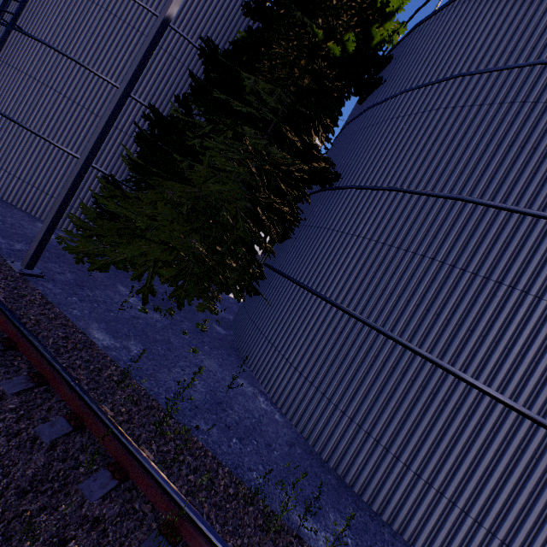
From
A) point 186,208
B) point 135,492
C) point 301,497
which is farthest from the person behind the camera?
point 186,208

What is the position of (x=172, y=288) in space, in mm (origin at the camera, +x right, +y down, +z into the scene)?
(-4209, 622, 11367)

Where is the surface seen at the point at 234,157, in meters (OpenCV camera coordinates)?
(-1.08, -3.20, 7.56)

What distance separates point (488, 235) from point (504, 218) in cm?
40

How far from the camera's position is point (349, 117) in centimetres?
1127

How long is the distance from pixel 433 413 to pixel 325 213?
222 inches

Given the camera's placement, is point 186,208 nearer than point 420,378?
No

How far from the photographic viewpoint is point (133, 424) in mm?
3516

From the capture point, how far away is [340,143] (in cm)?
1002

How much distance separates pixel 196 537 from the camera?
2553 mm

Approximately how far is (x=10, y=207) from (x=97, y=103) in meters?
4.98

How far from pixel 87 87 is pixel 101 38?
1902 mm

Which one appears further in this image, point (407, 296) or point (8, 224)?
point (8, 224)

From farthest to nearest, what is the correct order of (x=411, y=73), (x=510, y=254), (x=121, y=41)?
(x=121, y=41) → (x=411, y=73) → (x=510, y=254)

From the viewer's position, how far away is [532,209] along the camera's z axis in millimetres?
4820

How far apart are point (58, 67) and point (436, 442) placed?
53.0 ft

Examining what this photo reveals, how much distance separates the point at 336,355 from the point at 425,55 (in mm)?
8652

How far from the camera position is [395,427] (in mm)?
4965

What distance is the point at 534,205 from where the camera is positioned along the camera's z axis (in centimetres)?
482

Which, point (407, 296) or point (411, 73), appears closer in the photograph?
point (407, 296)

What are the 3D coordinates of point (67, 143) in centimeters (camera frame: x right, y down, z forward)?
(-786, -498, 1045)

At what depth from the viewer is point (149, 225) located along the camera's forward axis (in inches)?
344

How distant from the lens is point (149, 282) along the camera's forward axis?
8.06 m
